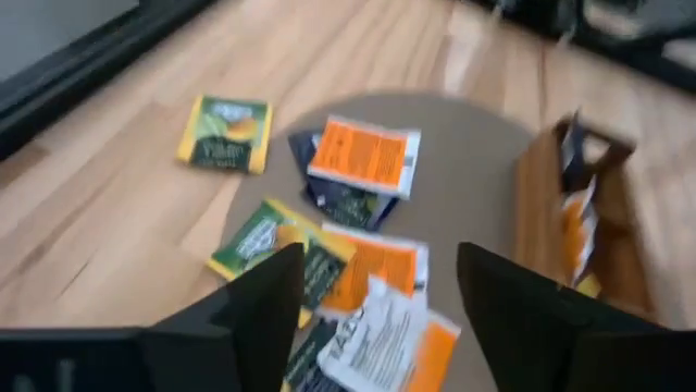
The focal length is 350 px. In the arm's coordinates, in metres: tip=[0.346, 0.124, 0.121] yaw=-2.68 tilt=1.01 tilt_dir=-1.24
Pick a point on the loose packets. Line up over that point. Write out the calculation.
Loose packets: at (364, 158)
Going straight down, the gripper lands at: (325, 357)
Gap right in the image ≈ 0.023 m
Gap up in the image ≈ 0.149 m
Image right, in the arm's axes = (cos(yaw), sin(yaw)) = (cos(-2.68), sin(-2.68)) = (-0.895, -0.445)
Image up, in the arm's axes = (-sin(yaw), cos(yaw)) = (0.445, -0.895)
Move = gap right × image right + gap up × image up = 0.023 × (-0.895, -0.445) + 0.149 × (0.445, -0.895) = (0.046, -0.144) m
Target = tip + move = (0.346, 0.124) + (0.046, -0.144) = (0.392, -0.020) m
Length of the move = √(0.046² + (-0.144)²) = 0.151 m
Already lined up (within 0.02 m)? 0.151 ≥ 0.02, so no
